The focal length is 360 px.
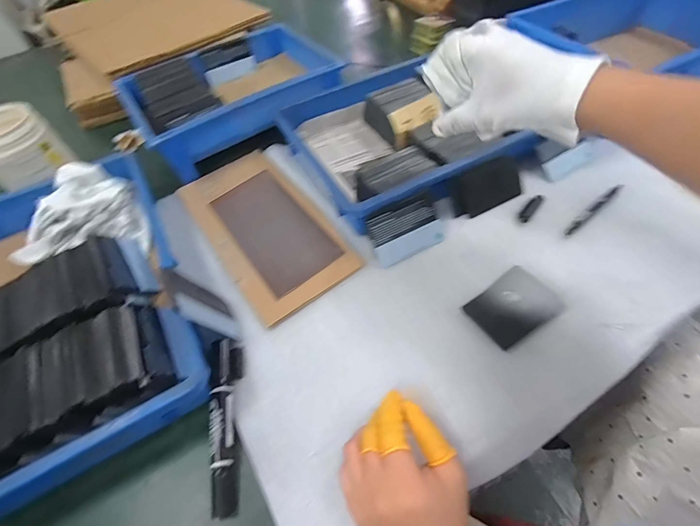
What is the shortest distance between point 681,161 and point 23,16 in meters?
1.775

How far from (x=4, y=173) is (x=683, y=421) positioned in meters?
0.896

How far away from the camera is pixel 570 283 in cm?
37.5

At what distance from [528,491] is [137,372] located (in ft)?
3.223

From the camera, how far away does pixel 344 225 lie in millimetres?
443

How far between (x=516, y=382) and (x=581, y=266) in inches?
6.15

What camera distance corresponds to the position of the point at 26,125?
0.484 meters

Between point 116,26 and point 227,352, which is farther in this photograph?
point 116,26

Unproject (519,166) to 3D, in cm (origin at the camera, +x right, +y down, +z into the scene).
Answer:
(21.7, -12.3, 45.8)

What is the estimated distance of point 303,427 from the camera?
315 millimetres

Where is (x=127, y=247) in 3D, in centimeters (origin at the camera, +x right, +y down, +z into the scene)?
(-25.8, -1.8, 41.4)

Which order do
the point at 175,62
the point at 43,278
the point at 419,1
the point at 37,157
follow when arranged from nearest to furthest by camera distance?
the point at 43,278, the point at 37,157, the point at 175,62, the point at 419,1

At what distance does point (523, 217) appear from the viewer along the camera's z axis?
42.7 centimetres

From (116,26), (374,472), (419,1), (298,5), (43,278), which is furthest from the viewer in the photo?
(298,5)

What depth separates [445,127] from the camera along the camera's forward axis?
1.108ft

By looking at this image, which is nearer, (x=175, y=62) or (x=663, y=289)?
(x=663, y=289)

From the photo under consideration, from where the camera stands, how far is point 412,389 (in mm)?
329

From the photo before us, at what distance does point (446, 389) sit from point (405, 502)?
0.375 ft

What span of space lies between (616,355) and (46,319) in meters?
0.538

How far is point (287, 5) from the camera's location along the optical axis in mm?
1413

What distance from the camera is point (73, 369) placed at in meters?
0.308

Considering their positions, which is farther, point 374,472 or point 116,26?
point 116,26

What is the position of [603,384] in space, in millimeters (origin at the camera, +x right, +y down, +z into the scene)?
(229, 109, 323)
